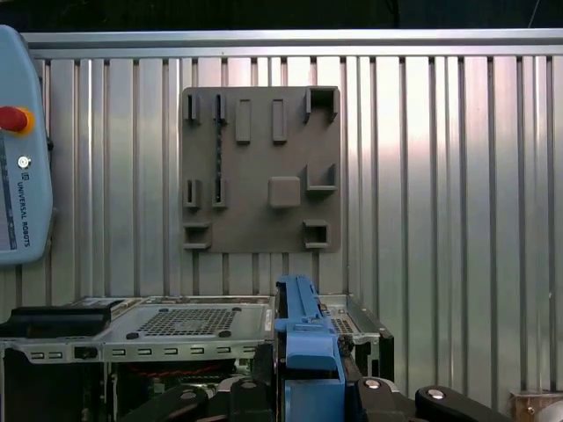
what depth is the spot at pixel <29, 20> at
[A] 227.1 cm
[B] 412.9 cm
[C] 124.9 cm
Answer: C
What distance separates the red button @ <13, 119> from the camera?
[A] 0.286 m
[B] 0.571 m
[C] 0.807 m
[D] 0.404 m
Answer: D
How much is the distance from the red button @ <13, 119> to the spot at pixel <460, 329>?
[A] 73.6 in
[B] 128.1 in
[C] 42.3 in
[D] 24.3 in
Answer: D
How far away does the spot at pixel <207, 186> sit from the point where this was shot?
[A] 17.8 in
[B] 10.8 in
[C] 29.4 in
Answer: A
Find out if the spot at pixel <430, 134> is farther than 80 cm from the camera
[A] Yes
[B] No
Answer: B
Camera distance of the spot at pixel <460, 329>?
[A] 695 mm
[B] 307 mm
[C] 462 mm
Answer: C
